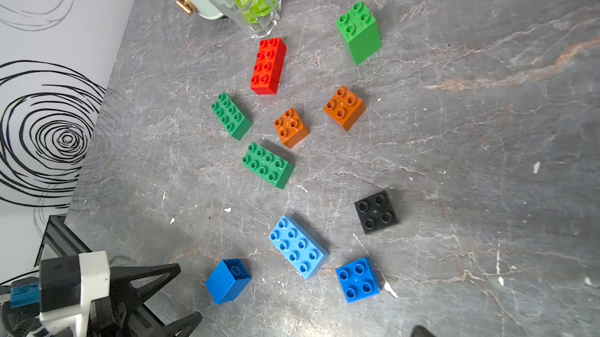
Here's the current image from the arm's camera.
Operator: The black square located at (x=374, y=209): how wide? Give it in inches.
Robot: 1.2
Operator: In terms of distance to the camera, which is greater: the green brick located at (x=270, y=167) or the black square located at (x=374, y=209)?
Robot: green brick
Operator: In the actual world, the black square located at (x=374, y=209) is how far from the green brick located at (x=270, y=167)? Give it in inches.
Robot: 5.1
